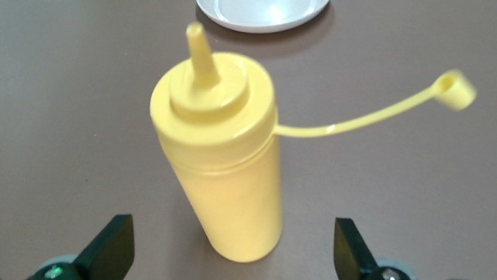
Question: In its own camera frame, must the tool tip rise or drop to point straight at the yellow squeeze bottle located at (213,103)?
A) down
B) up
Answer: B

